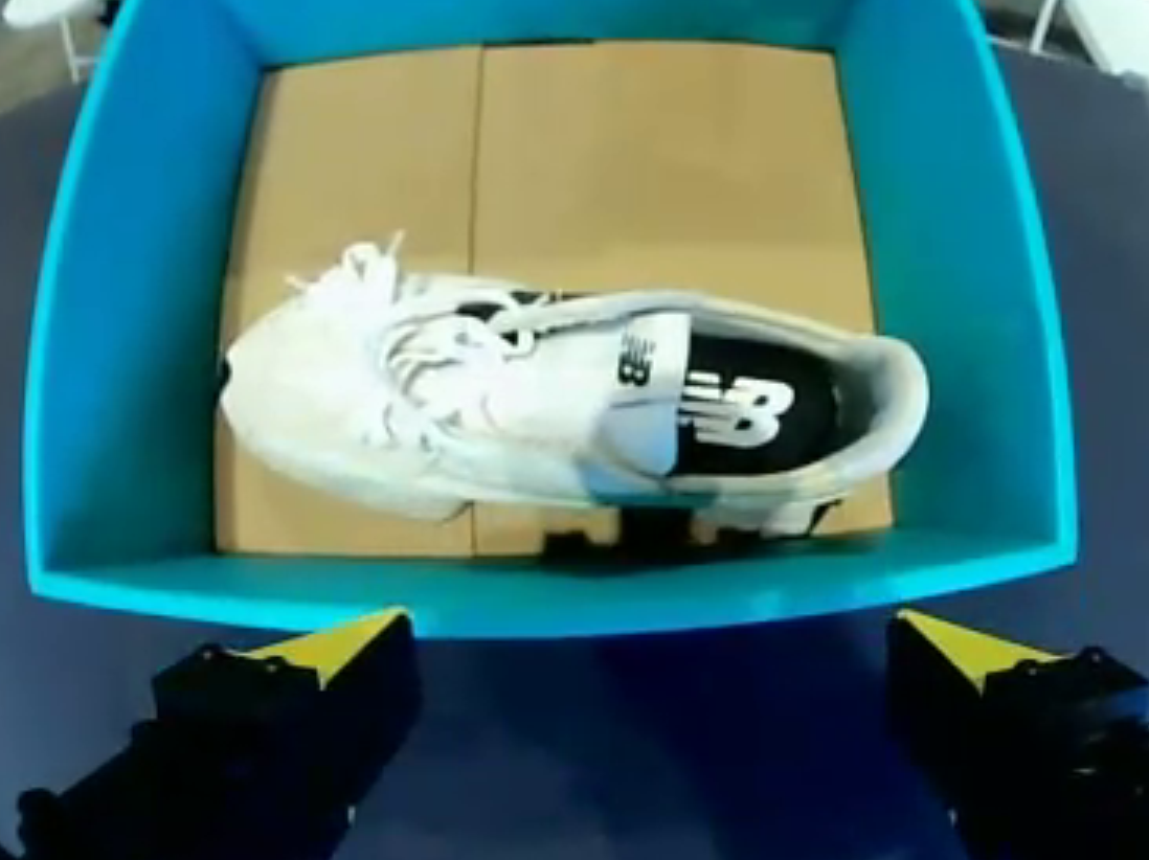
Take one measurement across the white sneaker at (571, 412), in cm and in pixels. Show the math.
True size ≈ 7.2 cm
Edges: (557, 507), (590, 296)
Size in the image = √((590 - 557)² + (507 - 296)²) = 214 px
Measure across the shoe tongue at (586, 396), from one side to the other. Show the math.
True size ≈ 4.4 cm
Edges: (580, 454), (596, 323)
Size in the image = √((596 - 580)² + (454 - 323)²) = 132 px
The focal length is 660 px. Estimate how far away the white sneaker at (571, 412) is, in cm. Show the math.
Distance from the camera = focal length × true size / size in the image = 660 × 7.2 / 214 = 22.2 cm
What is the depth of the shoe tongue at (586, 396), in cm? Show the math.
Distance from the camera = focal length × true size / size in the image = 660 × 4.4 / 132 = 22.0 cm
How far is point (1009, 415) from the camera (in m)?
0.225
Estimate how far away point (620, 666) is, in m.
0.301
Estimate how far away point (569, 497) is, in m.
0.220
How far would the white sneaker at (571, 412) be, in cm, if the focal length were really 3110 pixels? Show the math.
Distance from the camera = focal length × true size / size in the image = 3110 × 7.2 / 214 = 104.6 cm
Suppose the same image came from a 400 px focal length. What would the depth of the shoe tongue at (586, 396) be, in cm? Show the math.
Distance from the camera = focal length × true size / size in the image = 400 × 4.4 / 132 = 13.3 cm
